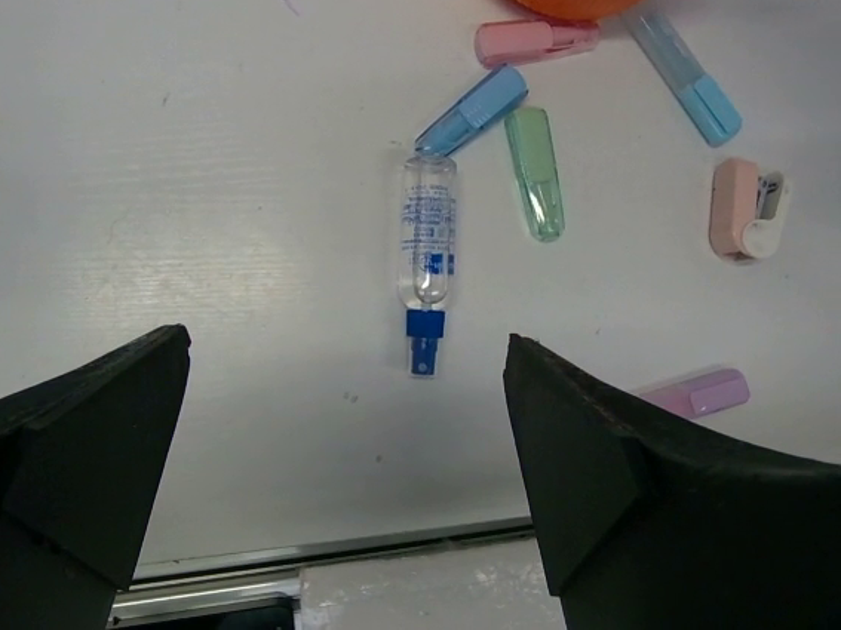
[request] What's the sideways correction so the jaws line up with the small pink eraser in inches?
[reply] 9.6 inches right
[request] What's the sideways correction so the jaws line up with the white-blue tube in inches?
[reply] 1.5 inches right
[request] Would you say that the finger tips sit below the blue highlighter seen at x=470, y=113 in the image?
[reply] yes
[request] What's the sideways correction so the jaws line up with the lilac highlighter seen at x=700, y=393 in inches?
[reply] 8.6 inches right
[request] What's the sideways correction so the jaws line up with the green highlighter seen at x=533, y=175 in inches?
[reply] 4.3 inches right
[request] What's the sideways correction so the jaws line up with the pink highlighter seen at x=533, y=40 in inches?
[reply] 4.4 inches right
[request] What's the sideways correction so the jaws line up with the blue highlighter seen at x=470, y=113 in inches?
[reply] 2.7 inches right
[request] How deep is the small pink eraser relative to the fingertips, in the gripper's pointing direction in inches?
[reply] 7.5 inches
